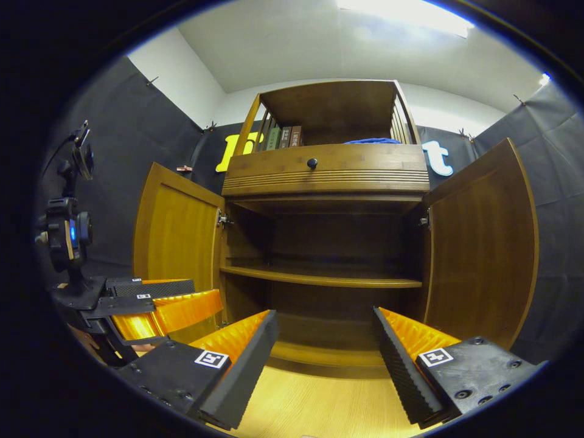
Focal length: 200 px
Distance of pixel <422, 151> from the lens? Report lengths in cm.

Close to 39.0 centimetres.

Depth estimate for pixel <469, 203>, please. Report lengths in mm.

About 209 millimetres from the camera.

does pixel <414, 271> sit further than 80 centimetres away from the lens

nope

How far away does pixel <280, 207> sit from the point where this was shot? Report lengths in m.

Depth: 0.617 metres.

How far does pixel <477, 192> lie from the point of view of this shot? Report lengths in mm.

Looks like 187 millimetres.

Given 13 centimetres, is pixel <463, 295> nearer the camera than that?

nope

